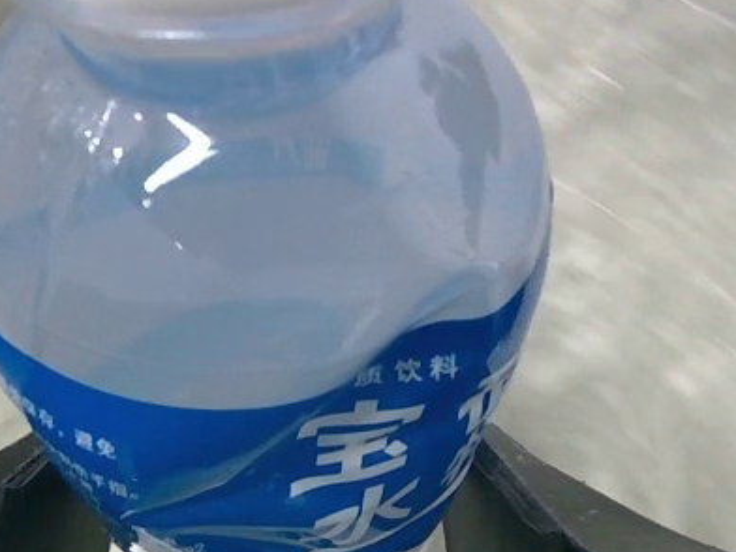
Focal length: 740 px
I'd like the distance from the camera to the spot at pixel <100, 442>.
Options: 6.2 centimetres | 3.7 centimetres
6.2 centimetres
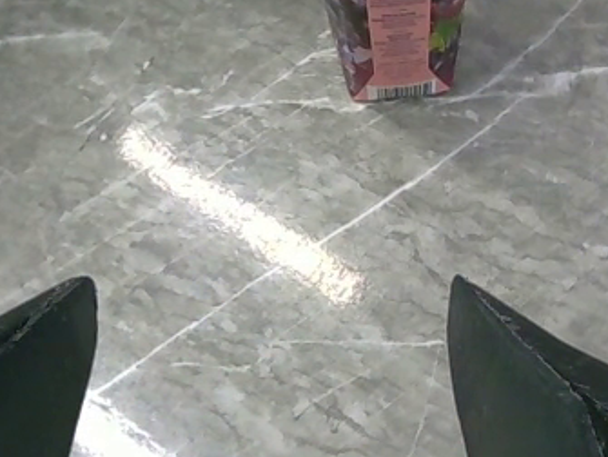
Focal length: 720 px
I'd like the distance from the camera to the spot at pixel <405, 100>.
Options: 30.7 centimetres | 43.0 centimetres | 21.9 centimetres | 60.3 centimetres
43.0 centimetres
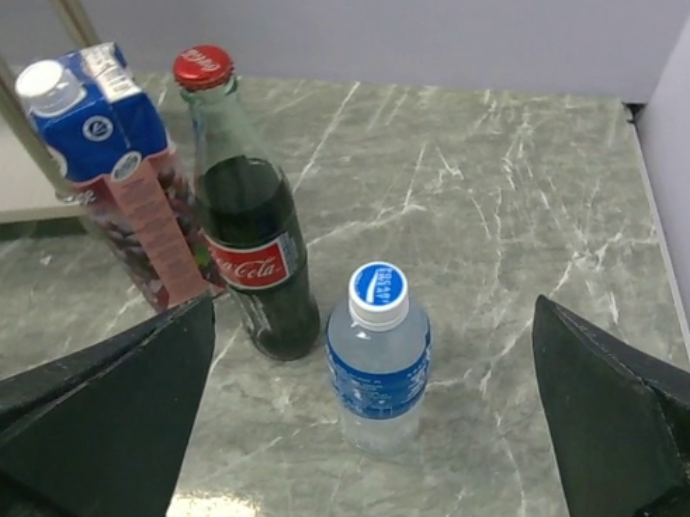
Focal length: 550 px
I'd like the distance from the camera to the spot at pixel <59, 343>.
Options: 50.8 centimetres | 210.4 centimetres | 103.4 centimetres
50.8 centimetres
